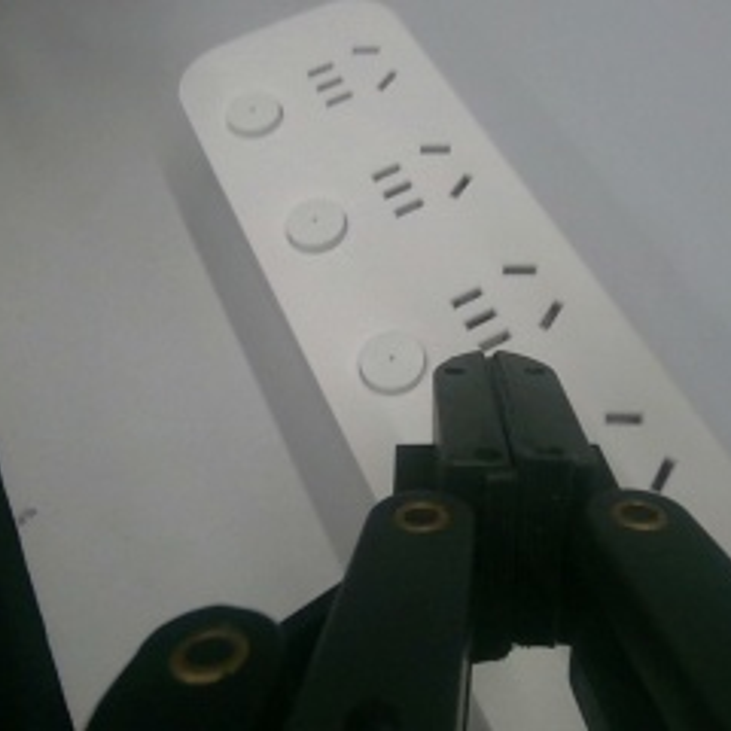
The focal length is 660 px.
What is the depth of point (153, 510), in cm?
16.7
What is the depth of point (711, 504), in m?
0.13
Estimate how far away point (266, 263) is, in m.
0.16
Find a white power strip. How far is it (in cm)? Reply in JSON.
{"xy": [424, 266], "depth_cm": 15.6}
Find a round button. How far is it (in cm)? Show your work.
Position in the image: (391, 357)
Endpoints: (360, 363), (424, 363)
Apparent size = 424 - 360 = 64 px
Real size: about 1.4 cm
Depth = focal length * real size / apparent size = 660 * 1.4 / 64 = 14.4 cm
